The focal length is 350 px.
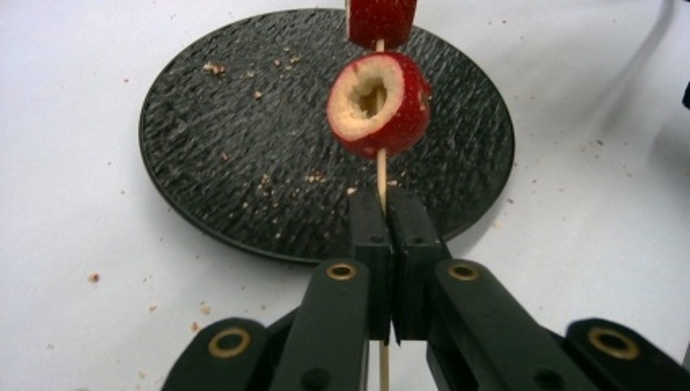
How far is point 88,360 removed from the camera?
13.8 cm

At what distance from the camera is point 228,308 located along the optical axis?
0.154 meters

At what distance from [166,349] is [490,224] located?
165mm

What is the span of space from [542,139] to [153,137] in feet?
0.770

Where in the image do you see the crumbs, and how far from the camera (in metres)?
(314, 178), 0.186 metres

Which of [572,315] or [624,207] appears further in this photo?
[624,207]

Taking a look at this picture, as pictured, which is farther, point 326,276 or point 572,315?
point 572,315

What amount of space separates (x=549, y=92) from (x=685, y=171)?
0.319 ft

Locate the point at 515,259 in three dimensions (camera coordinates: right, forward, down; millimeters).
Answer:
(86, 177, 33)

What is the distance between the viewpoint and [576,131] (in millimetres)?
238

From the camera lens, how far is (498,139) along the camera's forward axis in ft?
0.649

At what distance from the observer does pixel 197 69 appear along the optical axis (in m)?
0.221

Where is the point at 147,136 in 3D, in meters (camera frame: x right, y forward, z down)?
(-0.100, 0.179, -0.030)

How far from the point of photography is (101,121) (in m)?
0.214

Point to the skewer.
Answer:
(381, 171)

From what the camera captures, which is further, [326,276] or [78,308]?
[78,308]

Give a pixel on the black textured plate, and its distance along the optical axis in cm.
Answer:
(212, 163), 18.2 cm

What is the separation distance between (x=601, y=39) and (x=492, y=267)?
273 millimetres

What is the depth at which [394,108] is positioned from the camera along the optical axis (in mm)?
82

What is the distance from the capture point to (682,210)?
0.203m
